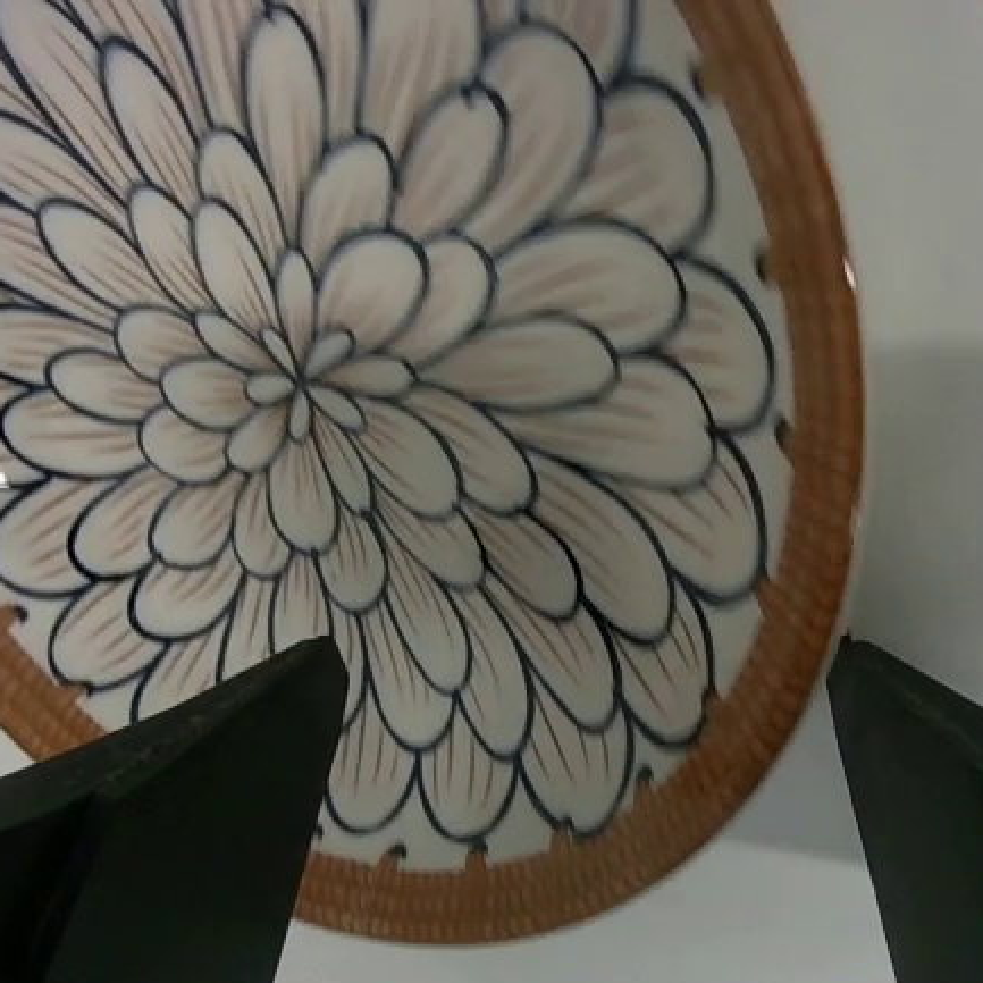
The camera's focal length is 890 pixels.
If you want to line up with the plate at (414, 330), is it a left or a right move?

The answer is left.

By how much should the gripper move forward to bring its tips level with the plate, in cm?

Close to 4.1cm.

